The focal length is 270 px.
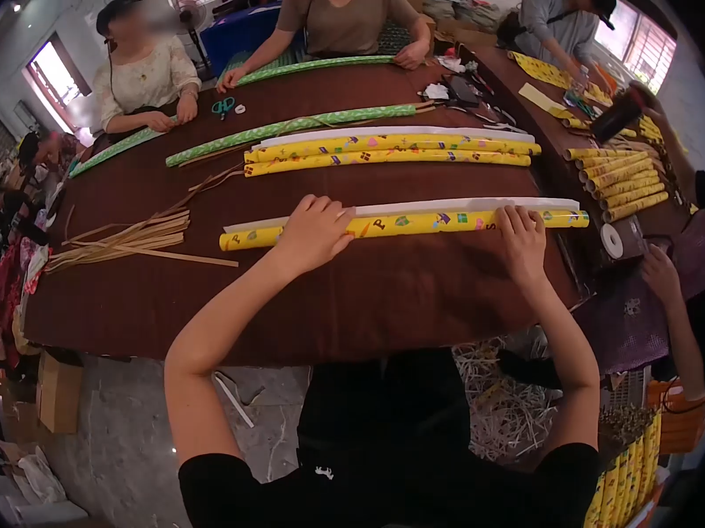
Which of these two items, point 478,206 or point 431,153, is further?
point 431,153

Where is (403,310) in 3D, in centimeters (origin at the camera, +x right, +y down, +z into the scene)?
(8.8, 7.9, 45.4)

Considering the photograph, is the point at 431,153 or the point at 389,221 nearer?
the point at 389,221

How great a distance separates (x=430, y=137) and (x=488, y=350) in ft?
3.173

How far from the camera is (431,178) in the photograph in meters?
0.542

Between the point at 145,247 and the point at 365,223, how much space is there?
1.707 ft

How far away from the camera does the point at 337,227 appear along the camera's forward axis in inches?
14.97

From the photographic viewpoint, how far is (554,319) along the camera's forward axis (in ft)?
1.041

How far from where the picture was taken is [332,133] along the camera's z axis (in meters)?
0.539

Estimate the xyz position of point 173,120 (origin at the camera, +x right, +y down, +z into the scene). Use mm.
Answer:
(-588, -484, 659)

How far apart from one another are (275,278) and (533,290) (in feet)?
1.238

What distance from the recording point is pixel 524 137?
0.535 m

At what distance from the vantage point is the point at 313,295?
1.518 feet

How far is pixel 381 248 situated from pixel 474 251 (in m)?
0.180

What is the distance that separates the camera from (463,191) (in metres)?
0.509

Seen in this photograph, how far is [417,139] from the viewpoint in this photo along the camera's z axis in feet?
1.762

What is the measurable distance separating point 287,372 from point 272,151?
92.9 centimetres

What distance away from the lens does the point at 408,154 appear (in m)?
0.550

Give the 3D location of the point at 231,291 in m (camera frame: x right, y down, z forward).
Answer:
(-0.153, 0.035, 0.318)

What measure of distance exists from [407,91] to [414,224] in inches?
21.24
